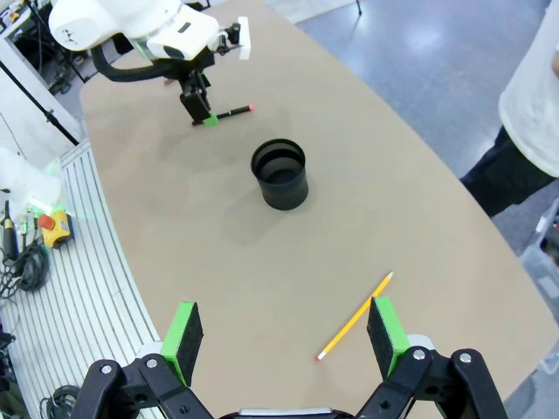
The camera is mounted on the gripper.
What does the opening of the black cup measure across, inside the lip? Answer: 75 mm
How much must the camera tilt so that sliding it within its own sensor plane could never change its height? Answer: 23°
